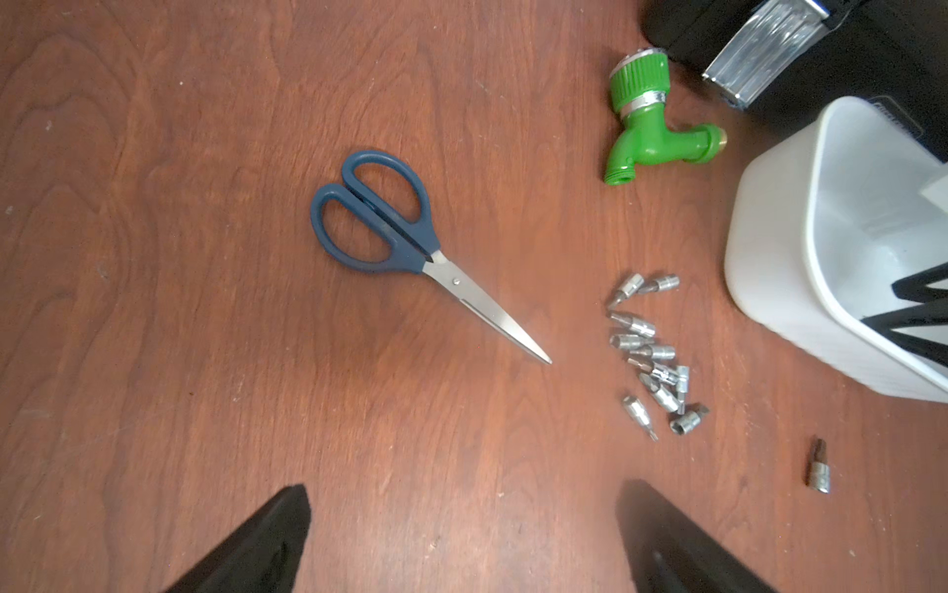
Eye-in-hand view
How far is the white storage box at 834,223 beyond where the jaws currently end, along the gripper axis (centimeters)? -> 24.5 cm
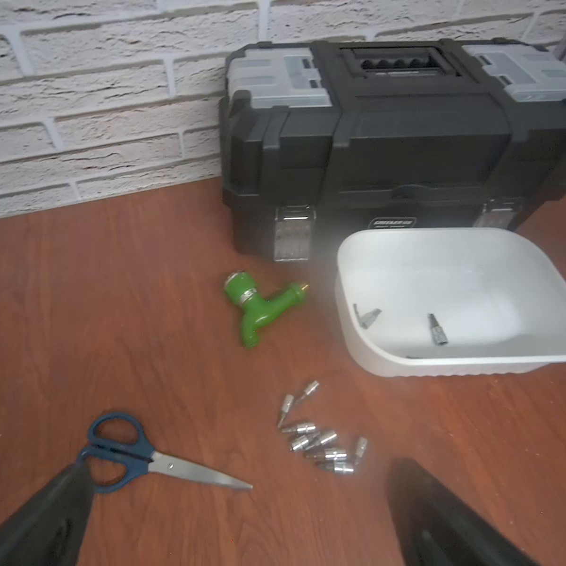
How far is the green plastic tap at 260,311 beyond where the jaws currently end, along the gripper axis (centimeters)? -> 26.1 cm
